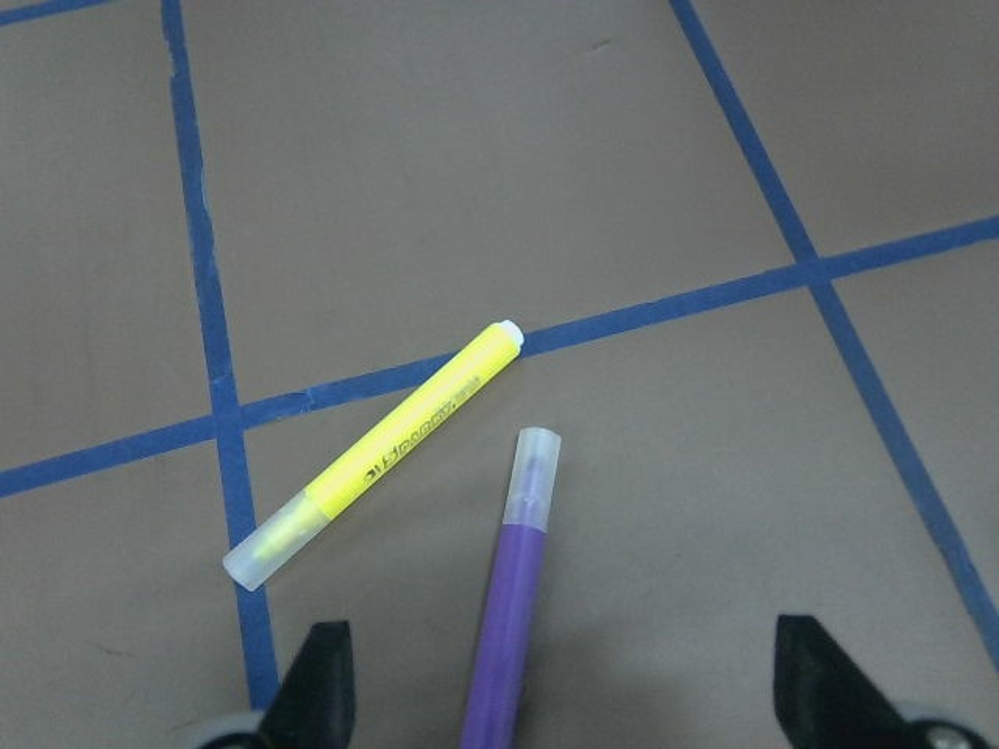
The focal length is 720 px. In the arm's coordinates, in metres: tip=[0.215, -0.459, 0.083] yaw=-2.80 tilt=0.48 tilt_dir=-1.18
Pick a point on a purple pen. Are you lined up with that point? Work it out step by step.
Purple pen: at (494, 695)
Spot straight below the gripper: (549, 643)
Offset right in the image ≈ -0.018 m
Offset up in the image ≈ -0.015 m
Image right, in the arm's axes = (cos(yaw), sin(yaw)) = (cos(-2.80), sin(-2.80)) = (-0.942, -0.335)
Image up, in the arm's axes = (-sin(yaw), cos(yaw)) = (0.335, -0.942)
Move = offset right × image right + offset up × image up = -0.018 × (-0.942, -0.335) + (-0.015) × (0.335, -0.942) = (0.012, 0.020) m
Goal = tip + move = (0.215, -0.459) + (0.012, 0.020) = (0.227, -0.439) m
Length of the move = √(0.012² + 0.020²) = 0.023 m
Lined up (within 0.02 m)? 0.023 ≥ 0.02, so no
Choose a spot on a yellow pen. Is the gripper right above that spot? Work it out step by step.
Yellow pen: at (391, 440)
Spot straight below the gripper: (549, 643)
Offset right in the image ≈ -0.054 m
Offset up in the image ≈ 0.067 m
Image right, in the arm's axes = (cos(yaw), sin(yaw)) = (cos(-2.80), sin(-2.80)) = (-0.942, -0.335)
Image up, in the arm's axes = (-sin(yaw), cos(yaw)) = (0.335, -0.942)
Move = offset right × image right + offset up × image up = -0.054 × (-0.942, -0.335) + 0.067 × (0.335, -0.942) = (0.073, -0.045) m
Goal = tip + move = (0.215, -0.459) + (0.073, -0.045) = (0.288, -0.504) m
Length of the move = √(0.073² + (-0.045)²) = 0.086 m
Lined up (within 0.02 m)? 0.086 ≥ 0.02, so no
